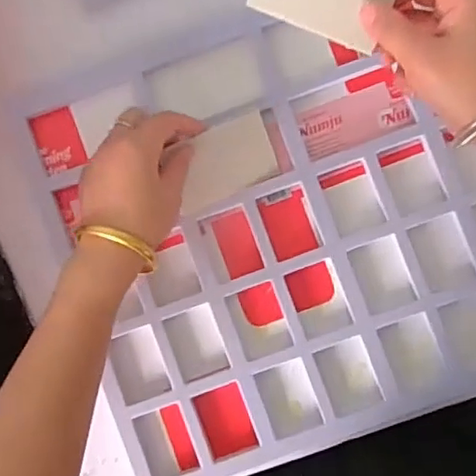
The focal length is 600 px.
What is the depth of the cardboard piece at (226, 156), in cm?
47.9
